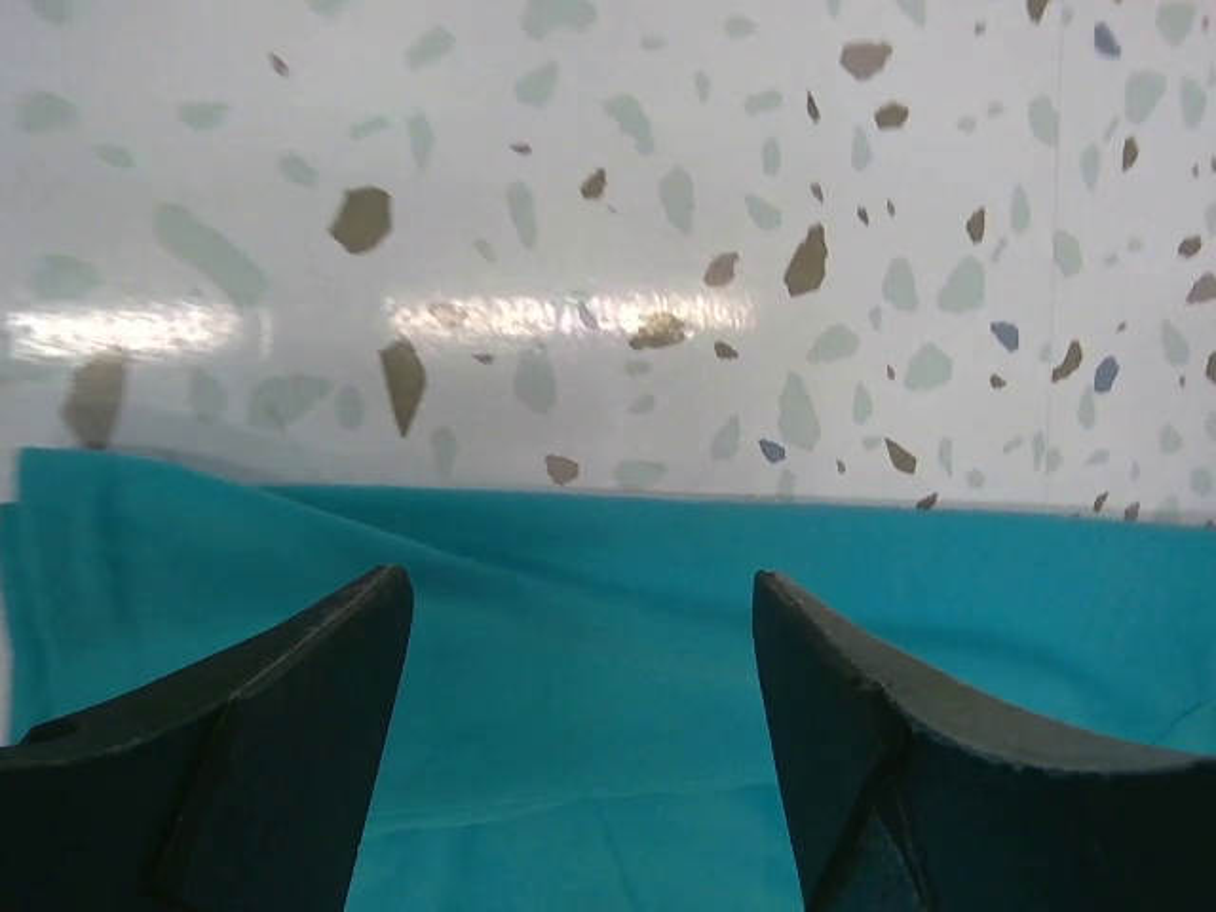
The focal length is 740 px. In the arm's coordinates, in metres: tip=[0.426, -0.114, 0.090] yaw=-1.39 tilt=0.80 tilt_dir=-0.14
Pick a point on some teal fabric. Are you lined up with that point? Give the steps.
Teal fabric: pixel (580, 760)
Spot straight below the gripper: (509, 522)
Offset right in the picture ~ 0.023 m
Offset up in the picture ~ -0.080 m
Picture right, in the arm's axes = (cos(yaw), sin(yaw)) = (cos(-1.39), sin(-1.39)) = (0.180, -0.984)
Picture up, in the arm's axes = (-sin(yaw), cos(yaw)) = (0.984, 0.180)
Move = offset right * picture right + offset up * picture up = 0.023 * (0.180, -0.984) + (-0.080) * (0.984, 0.180) = (-0.075, -0.037) m
New position = tip + move = (0.426, -0.114) + (-0.075, -0.037) = (0.351, -0.151) m
Length of the move = sqrt((-0.075)**2 + (-0.037)**2) = 0.084 m
Lined up (within 0.02 m)? 0.084 >= 0.02, so no
